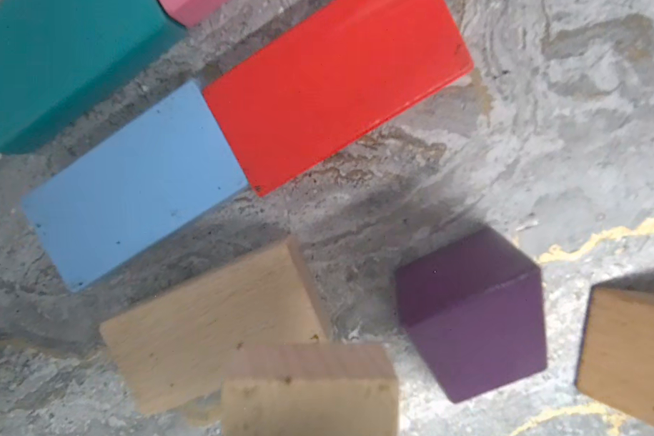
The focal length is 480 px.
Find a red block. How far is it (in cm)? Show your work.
Pixel: (378, 48)
Opposite edges: (226, 139), (446, 6)
Size in pixels = sqrt((446 - 226)**2 + (139 - 6)**2) = 257 px
Real size ~ 5.9 cm
Distance = focal length * real size / size in pixels = 480 * 5.9 / 257 = 11.0 cm
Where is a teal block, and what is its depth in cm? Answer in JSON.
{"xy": [78, 28], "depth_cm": 12.0}
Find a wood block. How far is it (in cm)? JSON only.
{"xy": [311, 400], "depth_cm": 8.0}
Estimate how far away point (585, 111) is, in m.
0.121
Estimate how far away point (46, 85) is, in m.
0.124
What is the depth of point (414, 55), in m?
0.110
